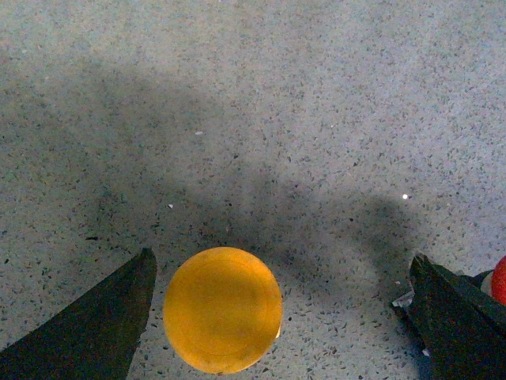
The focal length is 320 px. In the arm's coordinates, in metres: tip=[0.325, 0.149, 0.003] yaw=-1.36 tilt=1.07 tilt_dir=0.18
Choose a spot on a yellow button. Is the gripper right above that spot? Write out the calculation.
Yellow button: at (223, 311)
Spot straight below the gripper: (278, 264)
Error right in the image ≈ -0.018 m
Error up in the image ≈ -0.016 m
Image right, in the arm's axes = (cos(yaw), sin(yaw)) = (cos(-1.36), sin(-1.36)) = (0.209, -0.978)
Image up, in the arm's axes = (-sin(yaw), cos(yaw)) = (0.978, 0.209)
Move = error right × image right + error up × image up = -0.018 × (0.209, -0.978) + (-0.016) × (0.978, 0.209) = (-0.019, 0.014) m
New position = tip + move = (0.325, 0.149) + (-0.019, 0.014) = (0.306, 0.163) m
Length of the move = √((-0.019)² + 0.014²) = 0.024 m
Lined up (within 0.02 m)? 0.024 ≥ 0.02, so no
